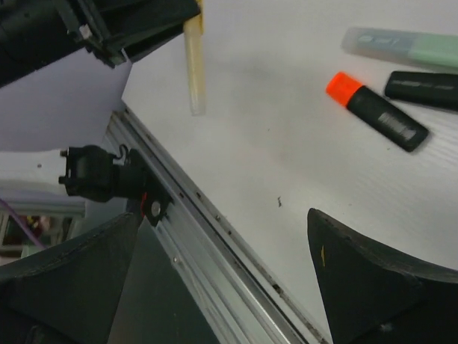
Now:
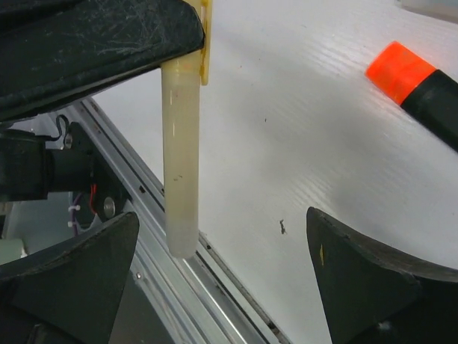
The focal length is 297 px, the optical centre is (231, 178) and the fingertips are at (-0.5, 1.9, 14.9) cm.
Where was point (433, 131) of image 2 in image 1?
[368, 122]
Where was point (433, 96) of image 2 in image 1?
[362, 100]
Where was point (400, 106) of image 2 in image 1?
[346, 108]
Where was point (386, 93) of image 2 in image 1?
[338, 101]
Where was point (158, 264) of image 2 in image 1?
[190, 249]
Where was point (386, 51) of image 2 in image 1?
[336, 77]
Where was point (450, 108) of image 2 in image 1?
[371, 106]
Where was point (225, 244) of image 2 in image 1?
[241, 228]
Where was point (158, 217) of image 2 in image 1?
[192, 214]
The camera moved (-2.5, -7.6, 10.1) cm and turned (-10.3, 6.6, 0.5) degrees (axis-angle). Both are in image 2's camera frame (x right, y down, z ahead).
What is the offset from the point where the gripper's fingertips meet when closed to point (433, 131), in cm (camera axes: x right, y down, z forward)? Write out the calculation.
Same point in image 1: (368, 122)
Lens distortion: small
Without the rotation = (368, 122) rotated by (10.3, -6.6, -0.5) degrees = (333, 67)
Shift in x = 333 − 433 = -100 px
Pixels from centre = 333 − 231 = 102 px
Depth = (focal length × move right − pixels from centre × move ahead) / shift = (297 × (-2.5) − 102 × 10.1) / (-100) = (-742.5 − 1030.2) / (-100) = -1772.7 / (-100) = 17.7 cm
Right of the camera ≈ 12.3 cm
Down from the camera ≈ -2.9 cm
Offset = (right, down, depth) − fingertips = (12.3, -2.9, 17.7) − (-0.5, 1.9, 14.9) = (12.8, -4.8, 2.8) cm
Between the fingers? no
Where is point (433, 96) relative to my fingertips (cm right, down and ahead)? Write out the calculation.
Same point in image 1: (362, 100)
Lens distortion: small
Without the rotation = (362, 100) rotated by (10.3, -6.6, -0.5) degrees = (329, 43)
Shift in x = 329 − 433 = -104 px
Pixels from centre = 329 − 231 = 98 px
Depth = (focal length × move right − pixels from centre × move ahead) / shift = (297 × (-2.5) − 98 × 10.1) / (-104) = (-742.5 − 989.8) / (-104) = -1732.3 / (-104) = 16.7 cm
Right of the camera ≈ 11.6 cm
Down from the camera ≈ -4.6 cm
Offset = (right, down, depth) − fingertips = (11.6, -4.6, 16.7) − (-0.5, 1.9, 14.9) = (12.1, -6.5, 1.8) cm
Between the fingers? no
